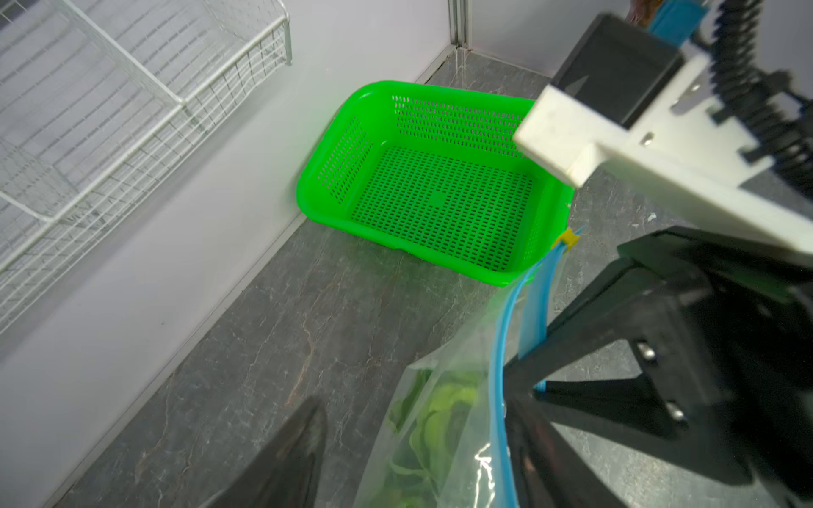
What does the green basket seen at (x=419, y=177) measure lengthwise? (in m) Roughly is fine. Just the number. 0.37
